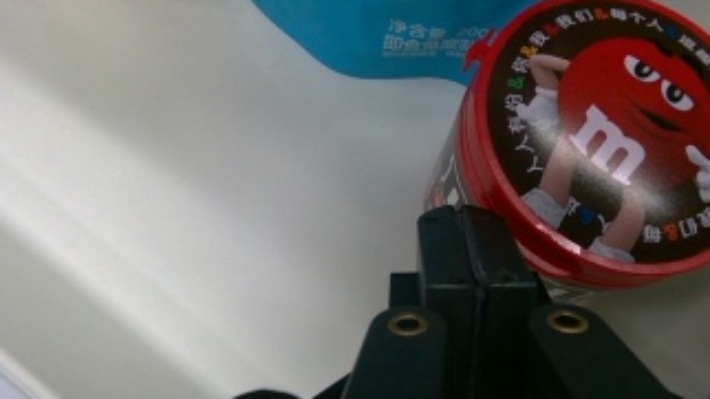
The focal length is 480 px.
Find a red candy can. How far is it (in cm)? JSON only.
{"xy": [622, 122], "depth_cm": 10.7}
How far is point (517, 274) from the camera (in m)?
0.077
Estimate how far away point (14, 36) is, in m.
0.165
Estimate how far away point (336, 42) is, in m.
0.163
